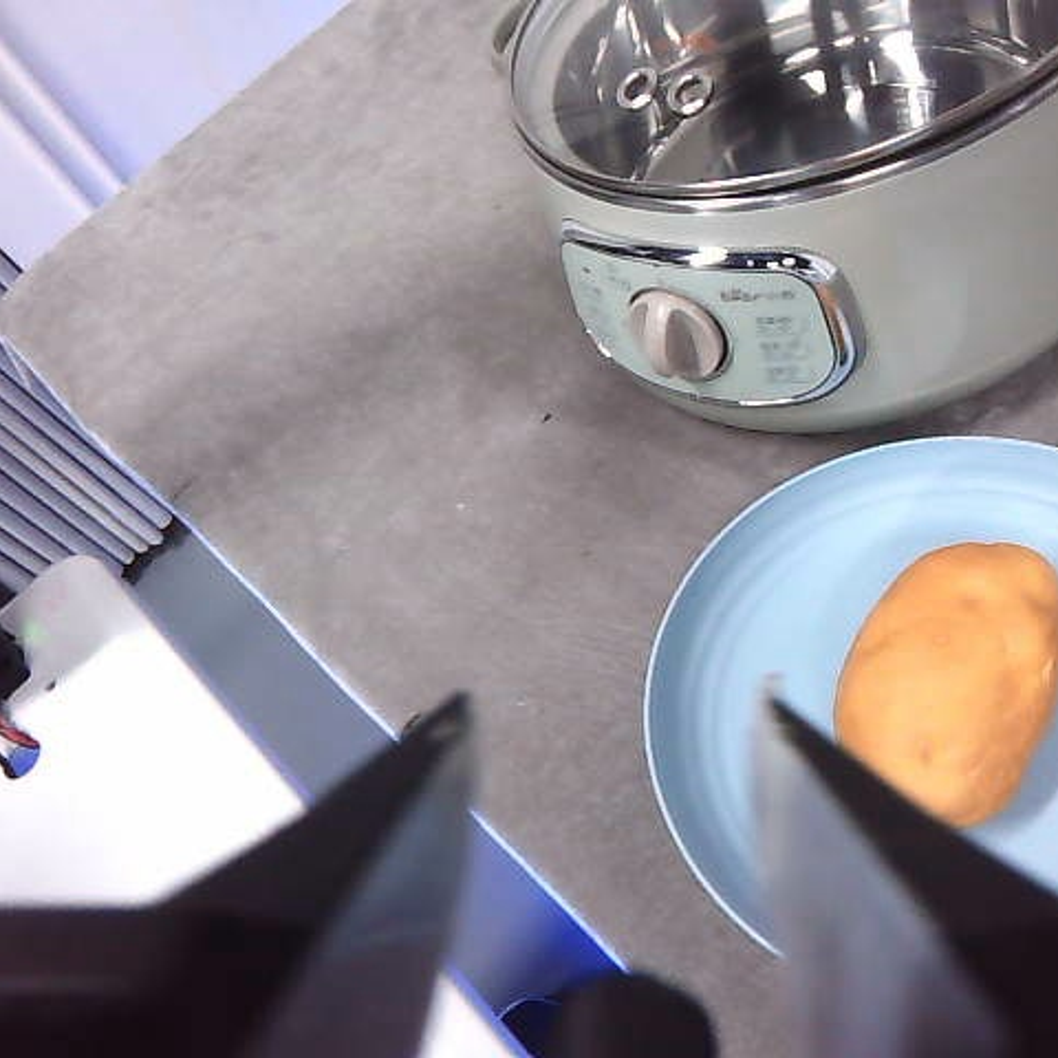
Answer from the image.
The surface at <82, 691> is 0.0 cm above the table.
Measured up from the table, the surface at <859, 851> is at 25.8 cm.
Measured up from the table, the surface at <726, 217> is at 13.0 cm.
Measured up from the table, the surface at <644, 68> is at 9.7 cm.
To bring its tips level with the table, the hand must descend 22.1 cm.
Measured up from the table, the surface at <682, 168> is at 5.9 cm.
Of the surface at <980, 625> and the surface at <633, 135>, the surface at <633, 135> is higher.
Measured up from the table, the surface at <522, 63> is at 13.7 cm.
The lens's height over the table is 34.0 cm.
